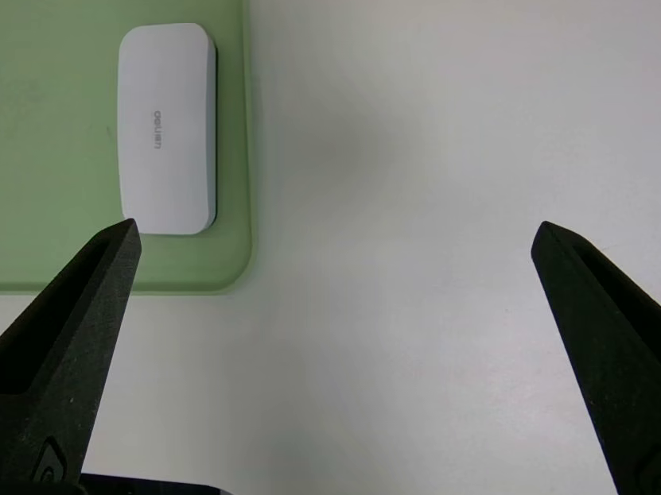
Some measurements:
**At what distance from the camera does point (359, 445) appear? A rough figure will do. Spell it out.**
thirty-four centimetres

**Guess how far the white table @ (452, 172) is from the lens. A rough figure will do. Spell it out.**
thirty-two centimetres

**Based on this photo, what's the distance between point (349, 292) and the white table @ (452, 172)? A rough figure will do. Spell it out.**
ten centimetres

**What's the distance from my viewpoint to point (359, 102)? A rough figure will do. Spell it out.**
thirty-three centimetres

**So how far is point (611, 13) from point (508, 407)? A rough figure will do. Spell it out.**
twenty-four centimetres

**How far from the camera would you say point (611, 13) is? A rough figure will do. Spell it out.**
thirty-one centimetres

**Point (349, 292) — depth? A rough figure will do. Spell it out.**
thirty-four centimetres

